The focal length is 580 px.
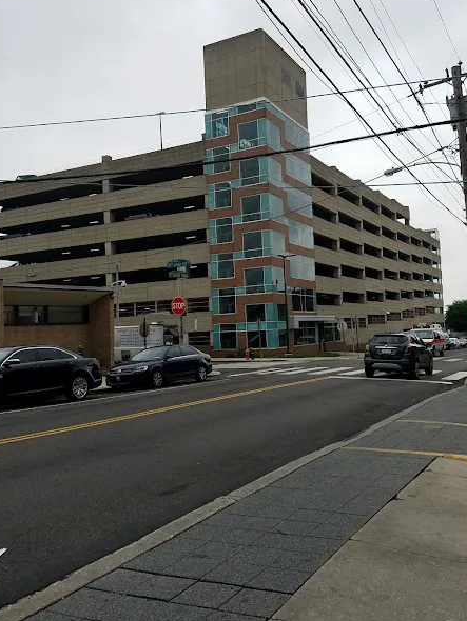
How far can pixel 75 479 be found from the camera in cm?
673

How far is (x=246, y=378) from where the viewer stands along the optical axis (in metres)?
21.9

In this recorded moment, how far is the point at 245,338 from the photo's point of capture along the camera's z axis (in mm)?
51782

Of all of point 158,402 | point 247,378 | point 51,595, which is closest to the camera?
point 51,595

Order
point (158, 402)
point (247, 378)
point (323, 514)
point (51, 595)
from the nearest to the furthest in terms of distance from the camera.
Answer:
point (51, 595)
point (323, 514)
point (158, 402)
point (247, 378)

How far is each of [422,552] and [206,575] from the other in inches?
62.0

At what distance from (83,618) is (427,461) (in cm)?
479

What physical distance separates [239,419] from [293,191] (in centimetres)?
4518

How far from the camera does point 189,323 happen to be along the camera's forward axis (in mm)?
54223

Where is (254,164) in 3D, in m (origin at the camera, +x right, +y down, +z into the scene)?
(1.87, -12.95, 50.85)

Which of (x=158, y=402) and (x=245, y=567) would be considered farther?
(x=158, y=402)

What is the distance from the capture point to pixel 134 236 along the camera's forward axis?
57.6 metres

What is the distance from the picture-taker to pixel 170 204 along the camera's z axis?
191 ft

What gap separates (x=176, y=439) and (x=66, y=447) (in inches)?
64.7

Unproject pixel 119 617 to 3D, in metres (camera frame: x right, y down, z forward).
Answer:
(-0.64, 1.74, 3.31)

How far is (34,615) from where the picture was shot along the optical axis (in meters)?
3.44

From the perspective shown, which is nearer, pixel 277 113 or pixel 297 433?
pixel 297 433

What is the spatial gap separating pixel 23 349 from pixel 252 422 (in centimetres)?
706

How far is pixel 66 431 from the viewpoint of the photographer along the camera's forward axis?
10.1 m

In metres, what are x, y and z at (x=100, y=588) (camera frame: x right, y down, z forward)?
(-0.85, 1.78, 3.73)

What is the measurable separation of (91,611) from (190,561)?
86 cm

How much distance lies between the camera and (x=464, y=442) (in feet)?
26.6

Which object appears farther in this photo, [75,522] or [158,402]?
[158,402]
